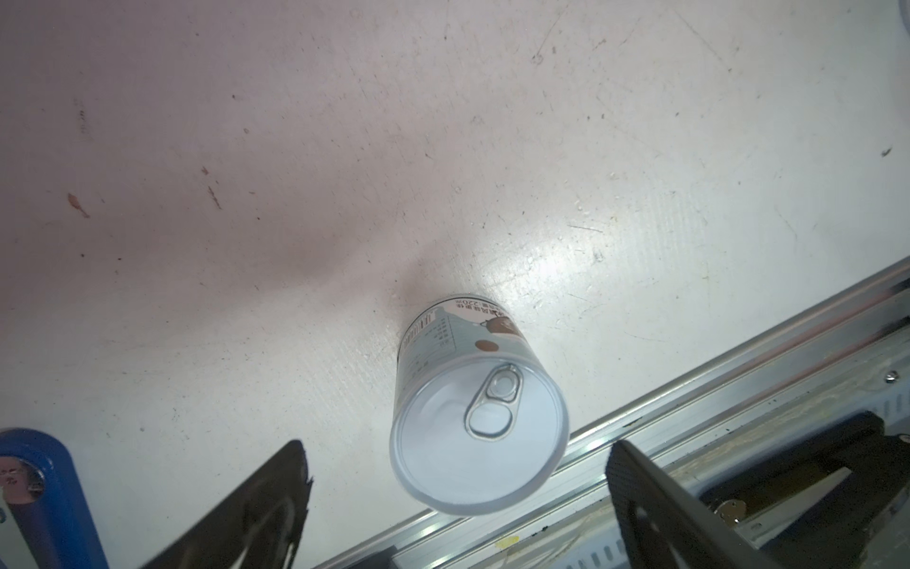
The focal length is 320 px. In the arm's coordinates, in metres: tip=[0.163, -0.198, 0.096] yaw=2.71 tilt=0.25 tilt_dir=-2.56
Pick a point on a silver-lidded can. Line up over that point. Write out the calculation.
Silver-lidded can: pixel (478, 439)
Going straight down, the gripper lands at: (444, 399)
Gap right in the picture ≈ 0.013 m
Gap up in the picture ≈ -0.019 m
Picture right, in the arm's axes = (cos(yaw), sin(yaw)) = (cos(2.71), sin(2.71)) = (-0.908, 0.418)
Picture up, in the arm's axes = (-sin(yaw), cos(yaw)) = (-0.418, -0.908)
Move = gap right * picture right + gap up * picture up = 0.013 * (-0.908, 0.418) + (-0.019) * (-0.418, -0.908) = (-0.004, 0.023) m
Goal = tip + move = (0.163, -0.198) + (-0.004, 0.023) = (0.159, -0.175) m
Length of the move = sqrt((-0.004)^2 + 0.023^2) = 0.023 m
Lined up already (within 0.02 m)? 0.023 >= 0.02, so no
